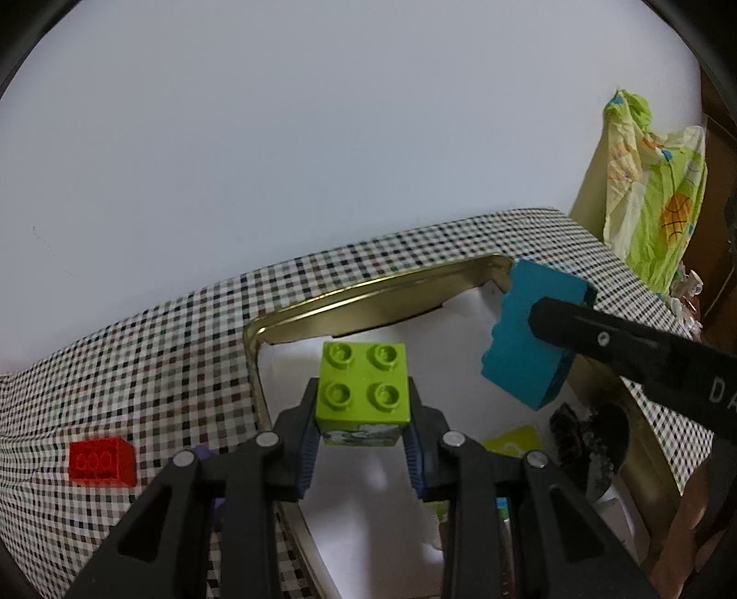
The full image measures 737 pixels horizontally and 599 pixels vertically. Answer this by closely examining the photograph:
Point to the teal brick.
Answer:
[530,337]

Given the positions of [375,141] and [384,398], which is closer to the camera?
[384,398]

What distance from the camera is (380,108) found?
273mm

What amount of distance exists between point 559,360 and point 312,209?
1.099ft

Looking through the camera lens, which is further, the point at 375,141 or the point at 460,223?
the point at 460,223

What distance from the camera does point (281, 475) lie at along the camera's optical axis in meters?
0.067

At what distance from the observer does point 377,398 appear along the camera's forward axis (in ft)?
0.308

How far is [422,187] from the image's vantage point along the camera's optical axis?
385 millimetres

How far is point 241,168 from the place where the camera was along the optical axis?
270 mm

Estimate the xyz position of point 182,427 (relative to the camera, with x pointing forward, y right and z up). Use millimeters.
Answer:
(237, -200, -121)

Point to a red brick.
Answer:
(101, 461)

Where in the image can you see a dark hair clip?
[590, 443]

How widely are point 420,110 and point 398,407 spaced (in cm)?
36.7

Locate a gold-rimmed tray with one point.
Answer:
[350,295]

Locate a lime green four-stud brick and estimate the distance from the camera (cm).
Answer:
(364, 390), 10.0 cm

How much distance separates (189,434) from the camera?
0.234 meters

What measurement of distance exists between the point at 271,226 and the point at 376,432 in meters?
0.324

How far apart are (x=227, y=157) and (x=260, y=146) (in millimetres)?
41

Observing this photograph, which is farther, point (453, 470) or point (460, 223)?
point (460, 223)

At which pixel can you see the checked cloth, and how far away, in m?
(138, 360), 0.284 m

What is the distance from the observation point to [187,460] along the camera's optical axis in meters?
0.061

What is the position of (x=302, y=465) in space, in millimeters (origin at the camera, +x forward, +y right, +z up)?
(72, -19, -44)

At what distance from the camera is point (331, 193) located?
0.345 m
